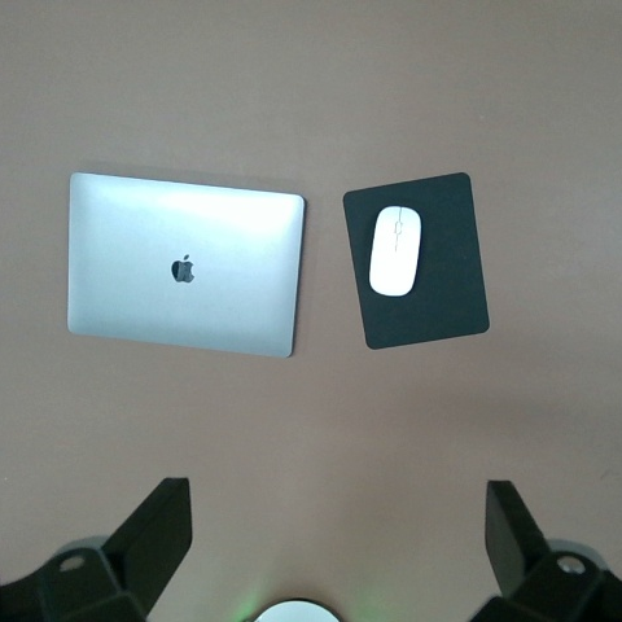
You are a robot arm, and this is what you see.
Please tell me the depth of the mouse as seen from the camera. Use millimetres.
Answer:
633mm
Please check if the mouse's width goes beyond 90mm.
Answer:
no
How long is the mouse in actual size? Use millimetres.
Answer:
113mm
